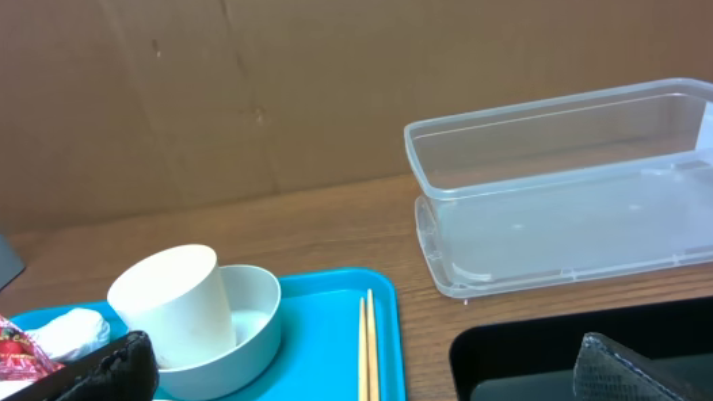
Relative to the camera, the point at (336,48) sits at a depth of 55.7cm.
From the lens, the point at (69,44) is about 56.1cm away.
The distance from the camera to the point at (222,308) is 33.1cm.
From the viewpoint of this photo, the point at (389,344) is 33.8cm away.
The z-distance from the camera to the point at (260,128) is 60.9cm.
